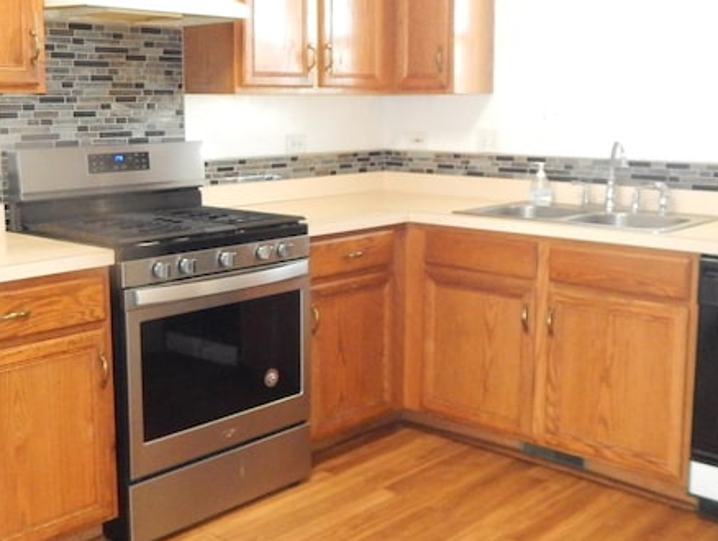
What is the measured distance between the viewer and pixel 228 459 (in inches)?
118

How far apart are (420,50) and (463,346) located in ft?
4.02

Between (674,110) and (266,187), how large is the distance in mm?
1595

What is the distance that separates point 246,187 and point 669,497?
1.91 meters

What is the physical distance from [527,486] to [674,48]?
1.67 metres

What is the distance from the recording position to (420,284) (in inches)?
145

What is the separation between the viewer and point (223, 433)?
117 inches

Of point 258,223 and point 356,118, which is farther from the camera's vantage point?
point 356,118

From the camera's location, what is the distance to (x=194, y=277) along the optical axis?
280 cm

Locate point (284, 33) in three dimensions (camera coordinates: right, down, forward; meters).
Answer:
(-0.27, -0.87, 3.46)

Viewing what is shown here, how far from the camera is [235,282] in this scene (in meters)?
2.92

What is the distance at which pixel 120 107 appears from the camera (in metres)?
3.29

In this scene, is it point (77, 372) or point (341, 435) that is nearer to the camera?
point (77, 372)

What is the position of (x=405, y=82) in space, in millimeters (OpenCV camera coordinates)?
(194, -780, 3940)

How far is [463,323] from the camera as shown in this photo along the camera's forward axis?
358 centimetres

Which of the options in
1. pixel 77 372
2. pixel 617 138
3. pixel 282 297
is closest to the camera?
pixel 77 372

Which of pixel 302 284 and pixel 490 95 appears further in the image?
pixel 490 95

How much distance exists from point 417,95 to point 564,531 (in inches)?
79.9

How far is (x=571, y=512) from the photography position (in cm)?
312

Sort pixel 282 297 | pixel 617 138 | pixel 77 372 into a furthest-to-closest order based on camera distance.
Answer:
1. pixel 617 138
2. pixel 282 297
3. pixel 77 372

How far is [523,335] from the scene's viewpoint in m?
3.40

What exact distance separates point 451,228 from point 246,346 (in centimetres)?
96

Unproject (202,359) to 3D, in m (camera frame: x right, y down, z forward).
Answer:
(-0.48, 0.27, 2.88)
